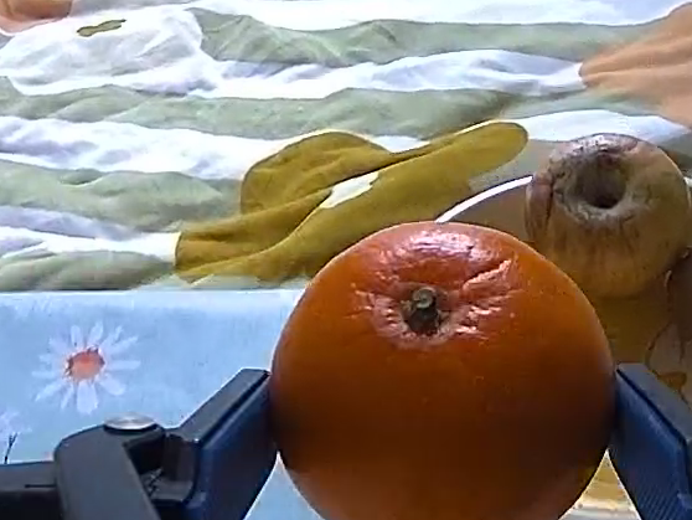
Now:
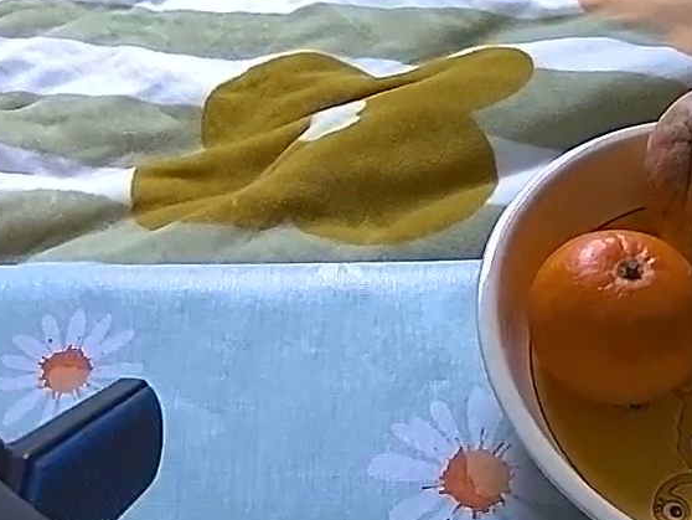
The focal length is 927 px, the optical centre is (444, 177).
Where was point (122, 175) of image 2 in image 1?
[169, 239]
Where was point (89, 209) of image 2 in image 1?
[140, 266]
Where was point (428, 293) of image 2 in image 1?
hidden
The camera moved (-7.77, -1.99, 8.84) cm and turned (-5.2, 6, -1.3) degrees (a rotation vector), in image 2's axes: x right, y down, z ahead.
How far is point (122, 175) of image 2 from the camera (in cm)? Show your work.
Match in image 1: (169, 239)
Lens distortion: too large to triangulate
Depth by eye ≈ 63.4 cm
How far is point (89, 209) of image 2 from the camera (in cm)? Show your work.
Match in image 1: (140, 266)
Lens distortion: too large to triangulate
Depth by eye ≈ 60.0 cm
